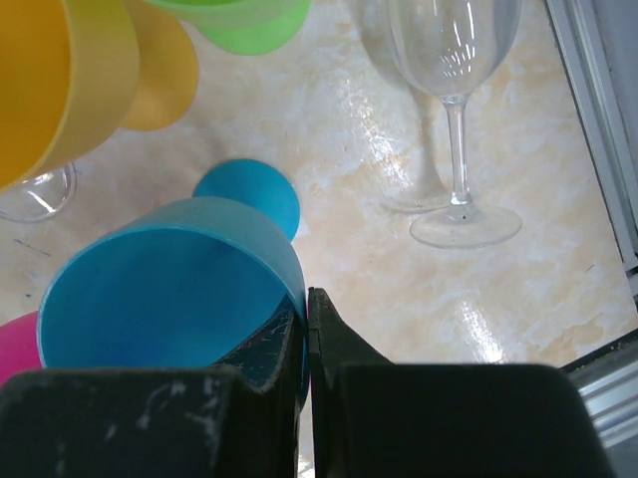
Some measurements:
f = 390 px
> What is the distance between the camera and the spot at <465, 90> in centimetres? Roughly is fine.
26
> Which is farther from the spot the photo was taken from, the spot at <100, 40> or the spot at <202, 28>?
spot at <202, 28>
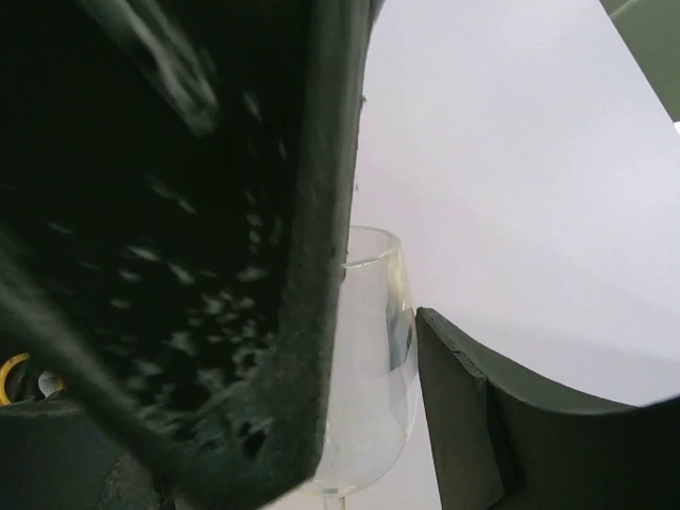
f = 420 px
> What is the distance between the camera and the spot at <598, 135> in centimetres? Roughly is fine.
59
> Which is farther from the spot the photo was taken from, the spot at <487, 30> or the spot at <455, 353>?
spot at <487, 30>
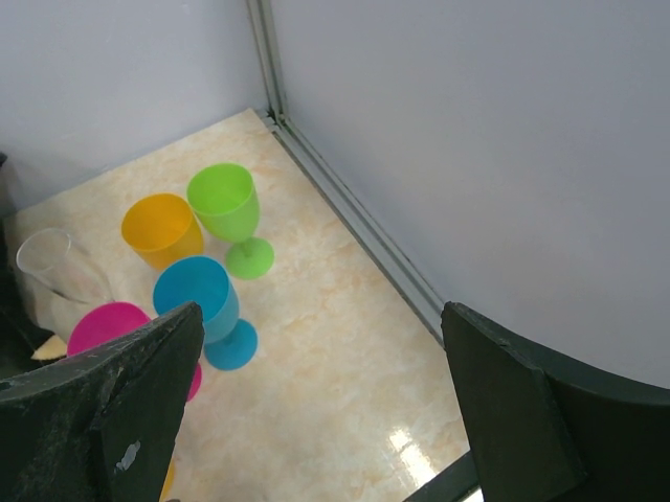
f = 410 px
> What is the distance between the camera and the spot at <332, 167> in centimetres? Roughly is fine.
76
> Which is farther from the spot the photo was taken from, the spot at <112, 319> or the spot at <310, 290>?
spot at <310, 290>
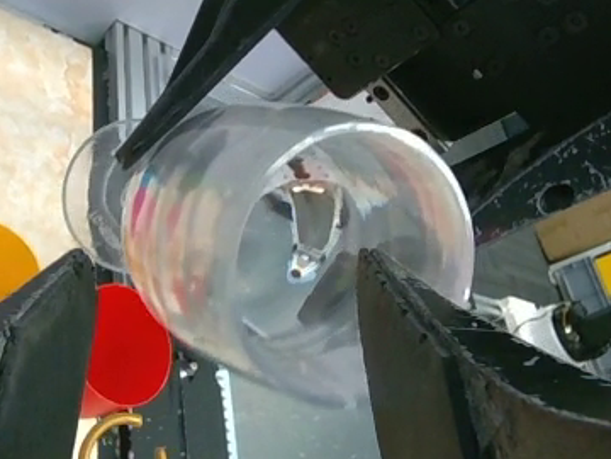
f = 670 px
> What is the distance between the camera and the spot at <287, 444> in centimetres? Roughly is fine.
74
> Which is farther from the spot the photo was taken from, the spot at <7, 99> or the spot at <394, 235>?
spot at <7, 99>
